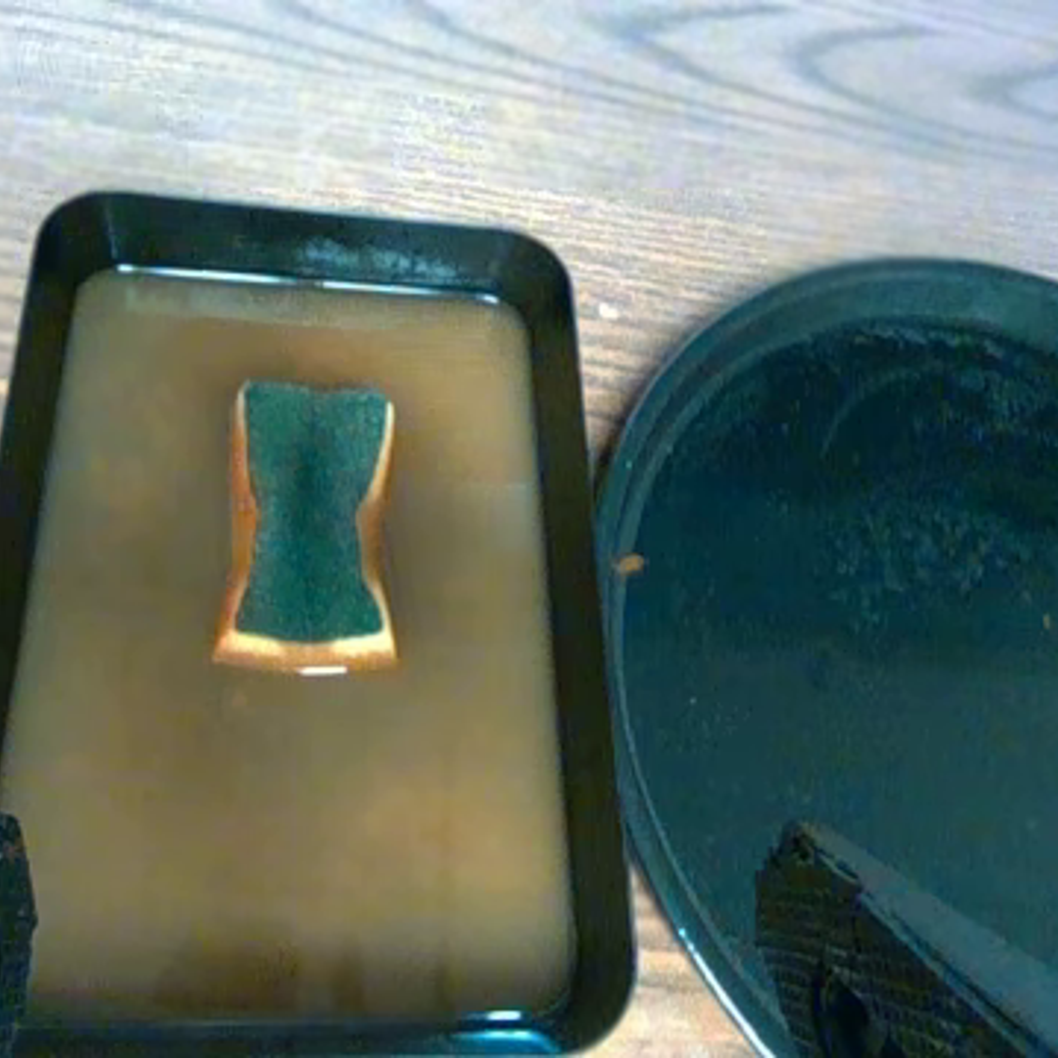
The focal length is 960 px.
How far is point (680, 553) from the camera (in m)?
0.35
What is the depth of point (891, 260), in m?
0.40
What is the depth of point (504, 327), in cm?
37.3
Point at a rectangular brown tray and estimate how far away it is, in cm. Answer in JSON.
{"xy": [304, 853], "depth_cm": 28.7}
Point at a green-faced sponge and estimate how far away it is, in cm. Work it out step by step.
Location: (307, 521)
Edge pixels: (302, 672), (325, 391)
Apparent span = sqrt((325 - 302)^2 + (672 - 391)^2) = 282 px
Physical span: about 9.4 cm
Depth = focal length * physical span / apparent span = 960 * 9.4 / 282 = 32.0 cm
